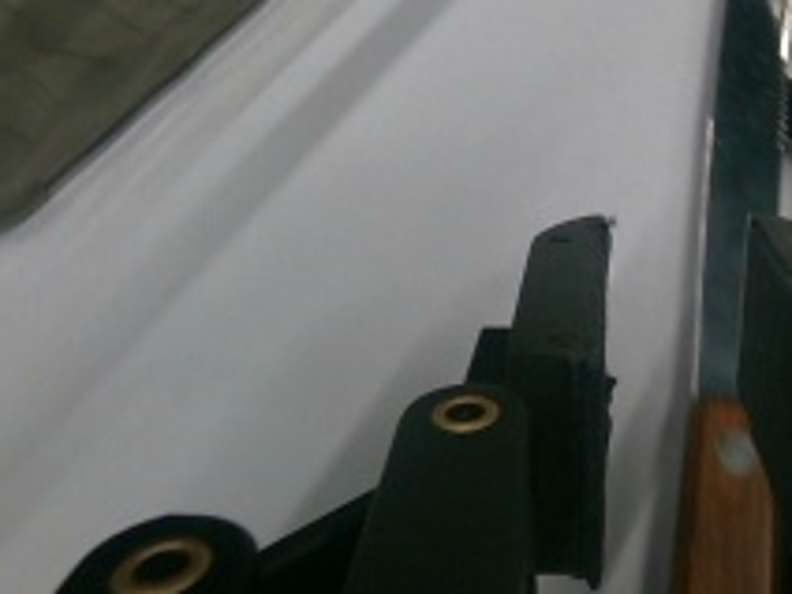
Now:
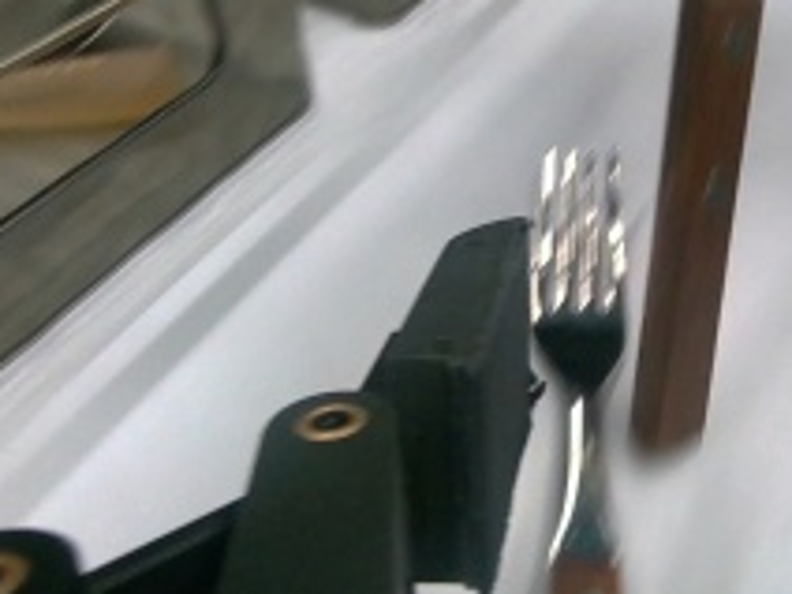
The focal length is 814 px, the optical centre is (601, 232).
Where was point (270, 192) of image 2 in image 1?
out of view
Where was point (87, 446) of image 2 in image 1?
[256, 200]
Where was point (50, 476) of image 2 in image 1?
[221, 228]
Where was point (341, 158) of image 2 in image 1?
out of view
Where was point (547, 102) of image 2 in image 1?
out of view
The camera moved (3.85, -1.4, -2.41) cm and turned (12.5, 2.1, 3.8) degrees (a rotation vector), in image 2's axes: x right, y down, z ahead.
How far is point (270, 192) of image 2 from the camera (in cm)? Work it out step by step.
In image 1: out of view, so can't triangulate
Depth ≈ 22.0 cm
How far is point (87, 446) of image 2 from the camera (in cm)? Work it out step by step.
In image 1: (256, 200)
Lens distortion: small
Corrected for the turn = (256, 200) rotated by (-12.5, -2.1, -3.8) degrees = (218, 405)
Shift in x = 218 − 87 = 131 px
Pixels from centre = 218 − 601 = -383 px
Depth = (focal length × move right − pixels from centre × move ahead) / shift = (814 × 3.85 − (-383) × (-2.41)) / 131 = (3133.9 − 923.03) / 131 = 2210.87 / 131 = 16.9 cm
